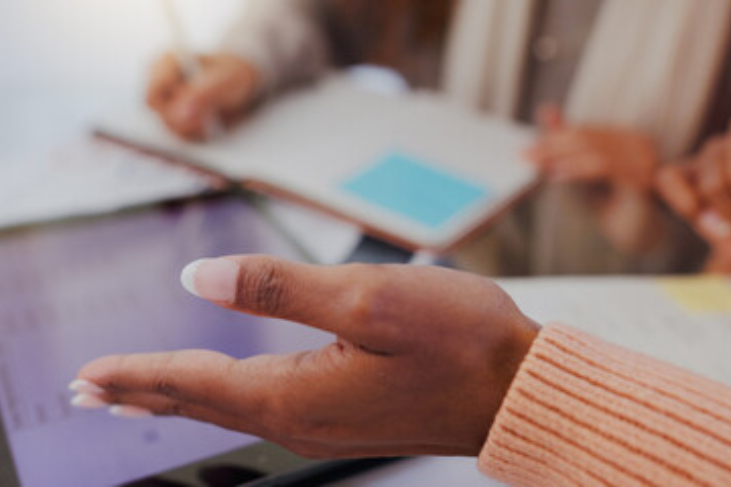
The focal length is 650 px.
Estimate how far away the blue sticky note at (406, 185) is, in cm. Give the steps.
Opposite edges: (343, 184), (487, 194)
Real size: about 13.8 cm
Apparent size = sqrt((487 - 343)^2 + (194 - 184)^2) = 144 px
Depth = focal length * real size / apparent size = 650 * 13.8 / 144 = 62.3 cm
